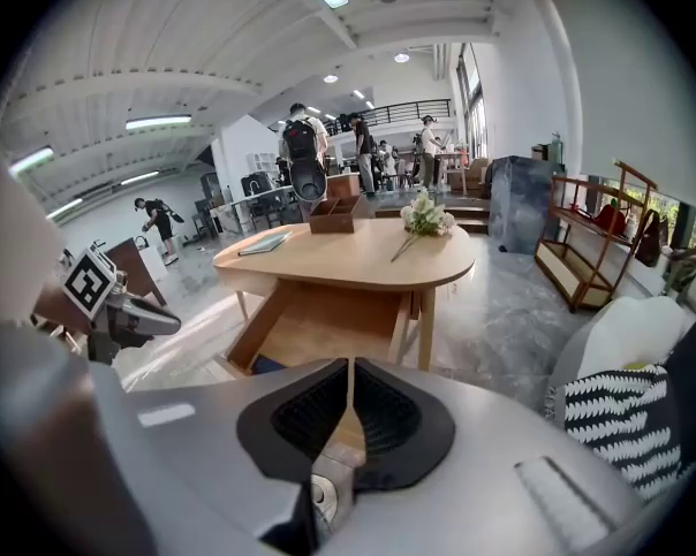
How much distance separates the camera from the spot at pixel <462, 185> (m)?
2.5 m
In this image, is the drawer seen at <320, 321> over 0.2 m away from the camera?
yes
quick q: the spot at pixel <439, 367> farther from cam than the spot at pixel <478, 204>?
no
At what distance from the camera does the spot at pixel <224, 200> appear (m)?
3.6 m
